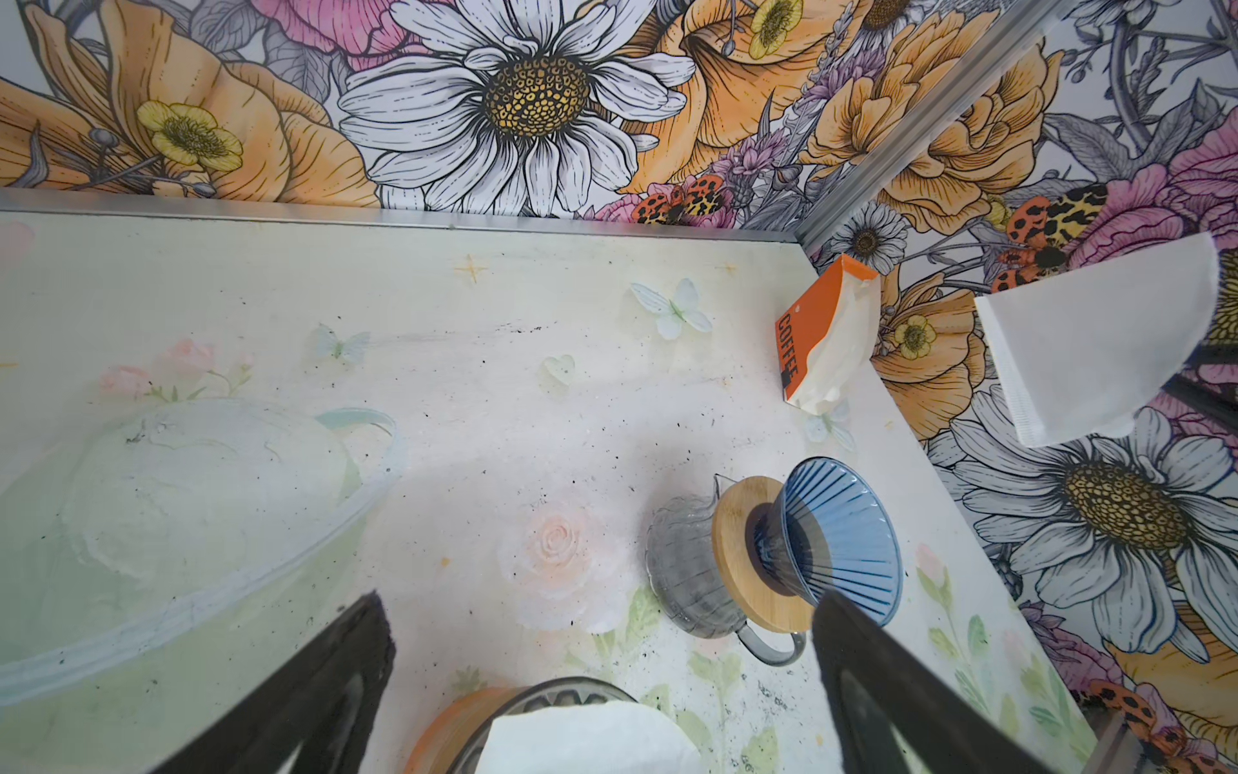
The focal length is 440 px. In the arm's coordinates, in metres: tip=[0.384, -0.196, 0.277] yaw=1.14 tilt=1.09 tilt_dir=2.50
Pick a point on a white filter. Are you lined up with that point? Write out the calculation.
White filter: pixel (1093, 334)
Where the gripper would land if lowered vertically: (454, 665)
Error right in the image ≈ 0.350 m
Error up in the image ≈ 0.165 m
Image right, in the arm's axes = (cos(yaw), sin(yaw)) = (cos(1.14), sin(1.14)) = (0.418, 0.909)
Image up, in the arm's axes = (-sin(yaw), cos(yaw)) = (-0.909, 0.418)
Move = error right × image right + error up × image up = 0.350 × (0.418, 0.909) + 0.165 × (-0.909, 0.418) = (-0.004, 0.387) m
Goal = tip + move = (0.384, -0.196) + (-0.004, 0.387) = (0.380, 0.191) m
Length of the move = √((-0.004)² + 0.387²) = 0.387 m
Lined up (within 0.02 m)? 0.387 ≥ 0.02, so no
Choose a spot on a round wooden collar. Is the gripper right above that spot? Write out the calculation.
Round wooden collar: pixel (780, 611)
Where the gripper would land if lowered vertically: (454, 665)
Error right in the image ≈ 0.194 m
Error up in the image ≈ 0.025 m
Image right, in the arm's axes = (cos(yaw), sin(yaw)) = (cos(1.14), sin(1.14)) = (0.418, 0.909)
Image up, in the arm's axes = (-sin(yaw), cos(yaw)) = (-0.909, 0.418)
Move = error right × image right + error up × image up = 0.194 × (0.418, 0.909) + 0.025 × (-0.909, 0.418) = (0.058, 0.187) m
Goal = tip + move = (0.384, -0.196) + (0.058, 0.187) = (0.442, -0.009) m
Length of the move = √(0.058² + 0.187²) = 0.196 m
Lined up (within 0.02 m)? 0.196 ≥ 0.02, so no
